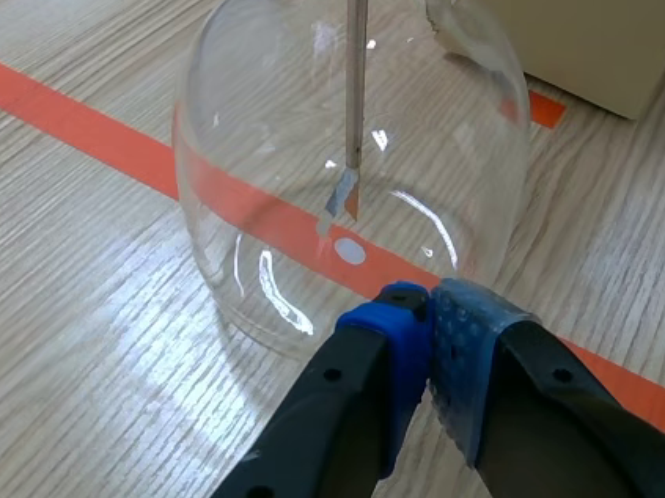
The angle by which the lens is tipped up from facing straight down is 38°.
